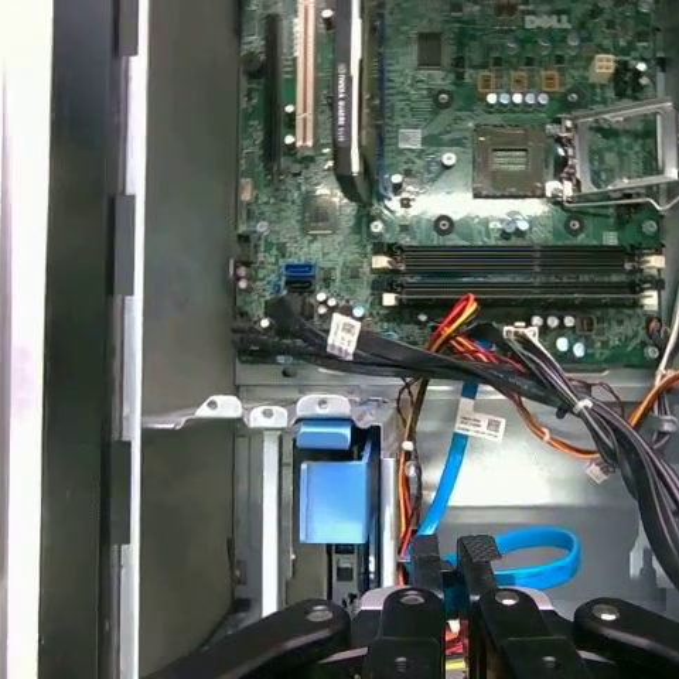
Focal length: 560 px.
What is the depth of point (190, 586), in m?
0.26
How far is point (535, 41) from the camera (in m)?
0.33
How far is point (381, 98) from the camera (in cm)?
31.3
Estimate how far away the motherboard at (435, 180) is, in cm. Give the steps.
Real size ≈ 23.9 cm
Endpoints: (240, 176), (666, 185)
Size in pixels = √((666 − 240)² + (185 − 176)²) = 426 px
Distance from the camera = focal length × real size ÷ size in pixels = 560 × 23.9 ÷ 426 = 31.4 cm
